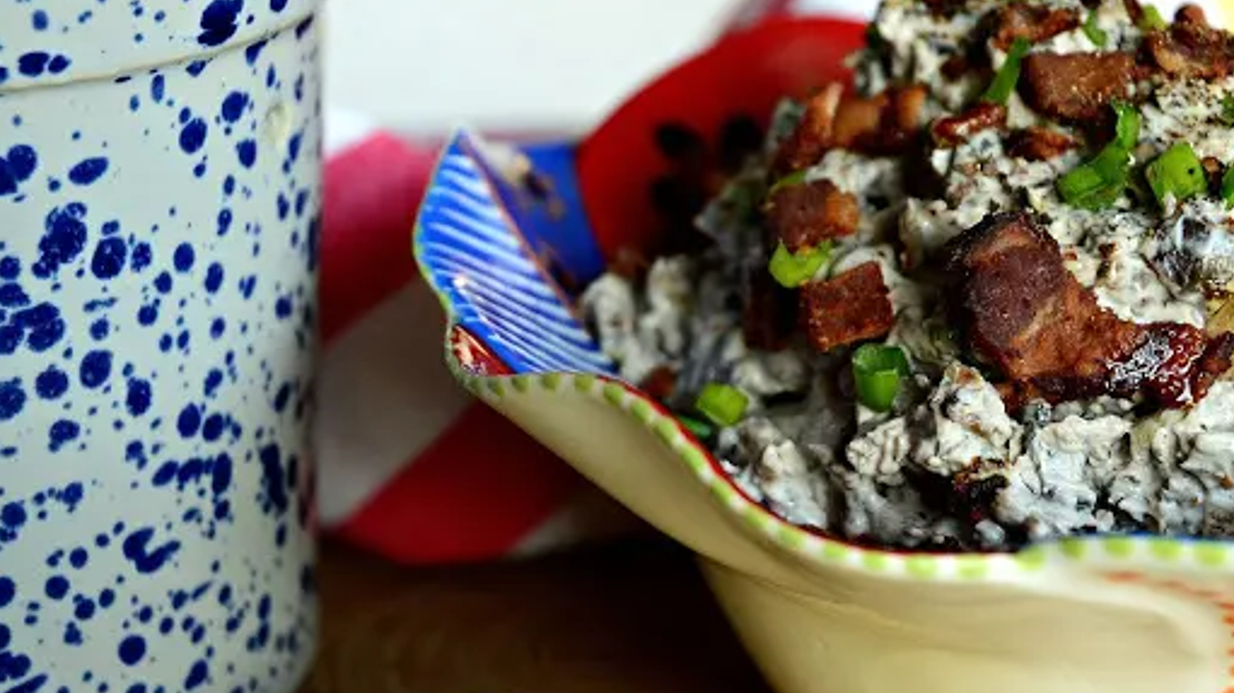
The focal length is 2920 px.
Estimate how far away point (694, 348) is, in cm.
43.0
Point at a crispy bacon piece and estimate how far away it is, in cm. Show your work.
Location: (1068, 324)
Edge pixels: (945, 264), (1206, 389)
Size in pixels = sqrt((1206 - 945)**2 + (389 - 264)**2) = 289 px
Physical size ~ 3.7 cm
Distance from the camera = focal length * physical size / size in pixels = 2920 * 3.7 / 289 = 37.4 cm
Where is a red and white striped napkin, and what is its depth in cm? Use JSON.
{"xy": [377, 187], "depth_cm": 49.3}
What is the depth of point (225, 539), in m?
0.42
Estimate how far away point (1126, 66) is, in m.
0.40
